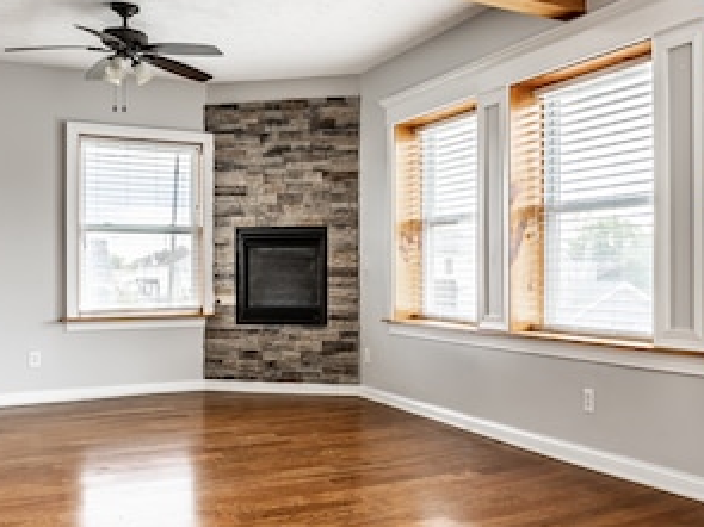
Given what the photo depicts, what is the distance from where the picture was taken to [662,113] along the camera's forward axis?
3.70m

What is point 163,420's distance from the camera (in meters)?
5.77

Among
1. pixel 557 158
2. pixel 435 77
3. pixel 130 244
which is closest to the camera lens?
pixel 557 158

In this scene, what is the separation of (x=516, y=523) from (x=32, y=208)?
4814 mm

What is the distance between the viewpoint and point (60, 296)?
6.79 metres

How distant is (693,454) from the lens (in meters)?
3.55

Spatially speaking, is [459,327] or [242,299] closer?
[459,327]

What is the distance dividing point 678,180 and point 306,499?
219 centimetres

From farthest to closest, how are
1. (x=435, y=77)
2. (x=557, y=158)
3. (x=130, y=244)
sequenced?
(x=130, y=244), (x=435, y=77), (x=557, y=158)

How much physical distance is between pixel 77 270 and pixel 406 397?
276 cm

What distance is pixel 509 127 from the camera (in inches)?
191

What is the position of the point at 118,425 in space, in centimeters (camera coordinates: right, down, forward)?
(-148, 105, 563)

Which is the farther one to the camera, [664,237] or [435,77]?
[435,77]

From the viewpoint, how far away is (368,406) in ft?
20.5

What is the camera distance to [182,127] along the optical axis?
712 cm

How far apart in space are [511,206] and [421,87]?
1364 millimetres

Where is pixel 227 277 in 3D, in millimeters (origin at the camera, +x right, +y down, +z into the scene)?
(-1001, 122, 7119)

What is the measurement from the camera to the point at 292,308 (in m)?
6.98

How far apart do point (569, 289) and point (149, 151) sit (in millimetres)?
3913

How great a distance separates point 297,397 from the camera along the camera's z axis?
22.1 ft

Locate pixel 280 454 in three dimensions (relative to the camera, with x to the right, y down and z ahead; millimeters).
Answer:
(-379, 1048, 4661)

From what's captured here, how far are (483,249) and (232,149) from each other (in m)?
2.80

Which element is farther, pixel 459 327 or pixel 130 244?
pixel 130 244
